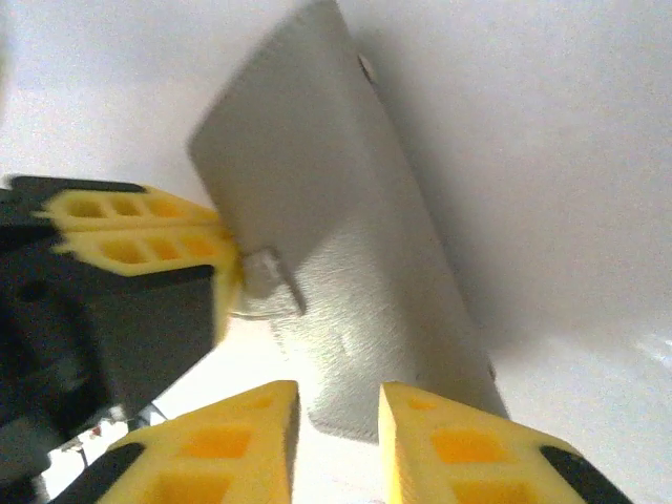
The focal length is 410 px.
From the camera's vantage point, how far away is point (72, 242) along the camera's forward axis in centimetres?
10.2

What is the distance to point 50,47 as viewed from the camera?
0.620 ft

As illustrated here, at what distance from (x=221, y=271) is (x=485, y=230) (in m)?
0.07

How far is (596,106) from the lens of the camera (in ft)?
0.26

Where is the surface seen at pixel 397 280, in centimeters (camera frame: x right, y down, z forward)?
(1.5, 0.7, 9.8)

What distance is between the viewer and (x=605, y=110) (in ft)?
0.26

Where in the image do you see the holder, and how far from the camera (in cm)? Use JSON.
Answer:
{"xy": [336, 210], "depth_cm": 10.1}

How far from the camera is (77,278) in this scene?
0.308 ft

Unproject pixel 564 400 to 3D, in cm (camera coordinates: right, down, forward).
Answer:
(5.9, 3.8, 10.5)

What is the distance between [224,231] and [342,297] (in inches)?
2.15

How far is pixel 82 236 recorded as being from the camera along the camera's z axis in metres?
0.10

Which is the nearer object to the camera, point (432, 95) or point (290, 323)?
point (432, 95)

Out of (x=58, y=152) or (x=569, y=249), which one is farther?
(x=58, y=152)

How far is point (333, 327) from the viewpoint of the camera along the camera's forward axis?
0.11 m

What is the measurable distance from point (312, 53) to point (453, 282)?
0.06m

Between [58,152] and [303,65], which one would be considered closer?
[303,65]

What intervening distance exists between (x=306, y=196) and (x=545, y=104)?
0.06m

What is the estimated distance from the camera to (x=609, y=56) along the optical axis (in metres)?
0.08
